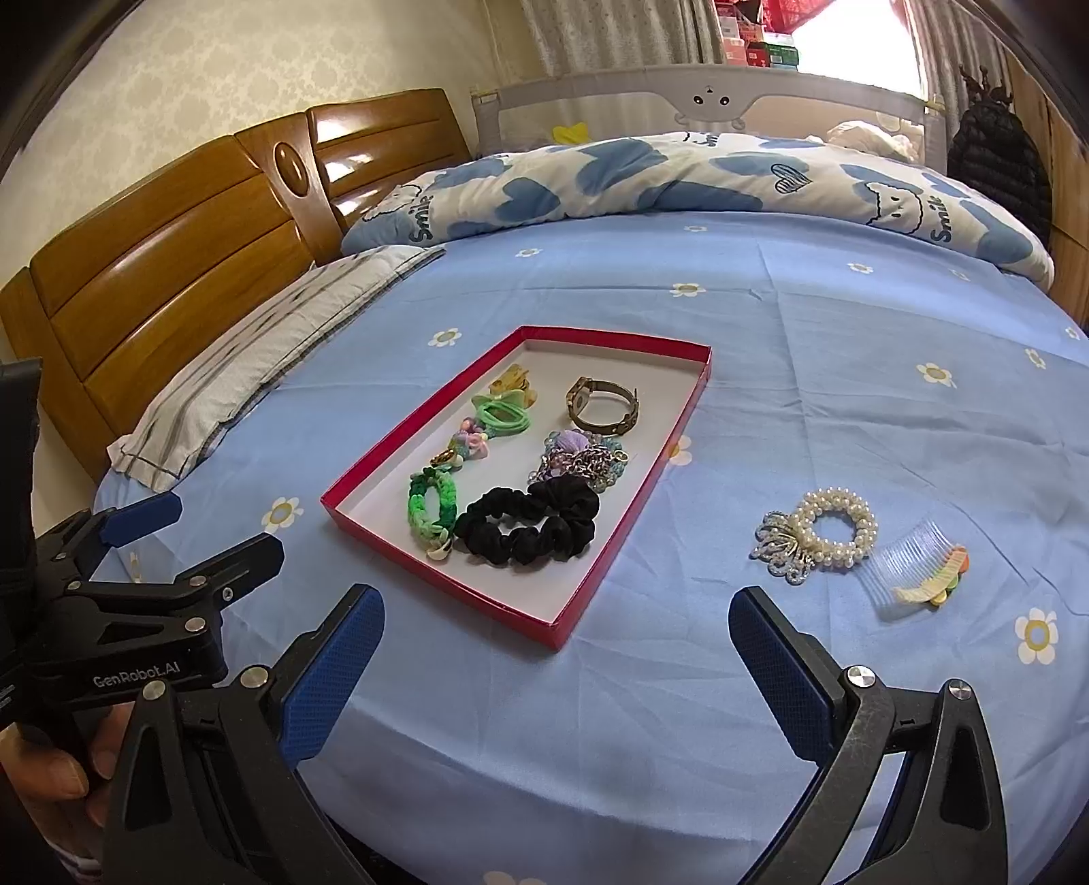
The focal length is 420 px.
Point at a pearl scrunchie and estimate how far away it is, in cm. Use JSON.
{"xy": [791, 548], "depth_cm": 21.5}
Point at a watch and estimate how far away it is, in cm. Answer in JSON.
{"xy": [580, 395], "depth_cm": 34.4}
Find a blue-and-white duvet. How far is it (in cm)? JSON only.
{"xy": [678, 170], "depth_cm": 70.8}
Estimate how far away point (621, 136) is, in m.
1.233
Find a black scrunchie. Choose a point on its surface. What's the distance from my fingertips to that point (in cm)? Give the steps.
Where the fingertips would meet: at (557, 583), depth ~ 12.9 cm
Black scrunchie: at (572, 502), depth ~ 25.0 cm
Forward = object depth - fingertip depth = 25.0 - 12.9 = 12.1 cm
Right of the fingertips ~ 1.0 cm
Down from the fingertips ~ -1.6 cm
Distance = sqrt(forward**2 + right**2 + down**2) = sqrt(12.1**2 + 1.0**2 + (-1.6)**2) = 12.2 cm
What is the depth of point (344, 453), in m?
0.371
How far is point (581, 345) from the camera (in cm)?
42.0
